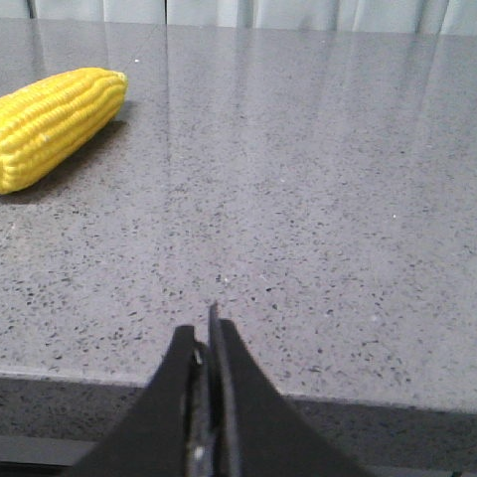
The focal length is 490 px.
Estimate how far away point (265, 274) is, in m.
0.23
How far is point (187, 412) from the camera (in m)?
0.08
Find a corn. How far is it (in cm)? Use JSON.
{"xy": [17, 136], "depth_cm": 26.7}
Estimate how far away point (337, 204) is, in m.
0.29
